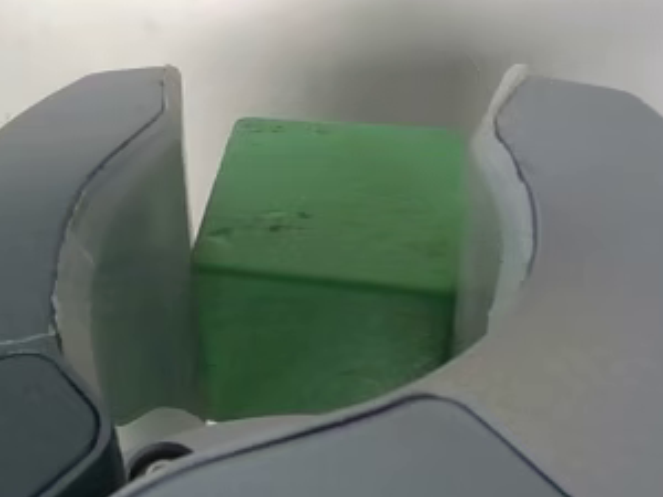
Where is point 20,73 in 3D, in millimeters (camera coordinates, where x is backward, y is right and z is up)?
(-263, -100, 56)

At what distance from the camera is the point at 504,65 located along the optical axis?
0.873 ft

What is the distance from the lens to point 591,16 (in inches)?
10.14

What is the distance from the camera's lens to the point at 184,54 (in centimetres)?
26.0

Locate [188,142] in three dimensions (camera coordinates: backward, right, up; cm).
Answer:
(-28.0, -4.7, 3.5)

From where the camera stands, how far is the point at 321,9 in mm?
253

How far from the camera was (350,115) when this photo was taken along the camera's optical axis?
27.6 cm

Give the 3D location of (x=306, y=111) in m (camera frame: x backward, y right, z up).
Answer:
(-0.274, -0.008, 0.044)

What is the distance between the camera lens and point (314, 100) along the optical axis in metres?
0.272

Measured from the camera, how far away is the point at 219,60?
0.263 metres

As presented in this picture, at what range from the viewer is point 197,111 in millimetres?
273

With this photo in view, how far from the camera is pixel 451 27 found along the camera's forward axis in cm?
25.8
